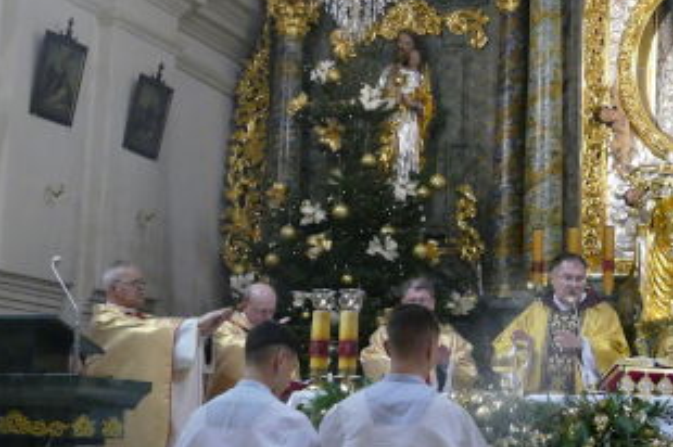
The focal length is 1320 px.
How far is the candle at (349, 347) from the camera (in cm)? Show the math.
Endpoints: (349, 309), (348, 377)
Physical size ≈ 33.1 cm
Size in pixels = √((349 − 348)² + (377 − 309)²) = 68 px
Distance from the camera = focal length × physical size / size in pixels = 1320 × 33.1 / 68 = 642.5 cm
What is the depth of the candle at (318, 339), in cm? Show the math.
Endpoints: (320, 309), (317, 377)
Physical size ≈ 33.3 cm
Size in pixels = √((320 − 317)² + (377 − 309)²) = 68 px
Distance from the camera = focal length × physical size / size in pixels = 1320 × 33.3 / 68 = 646.4 cm
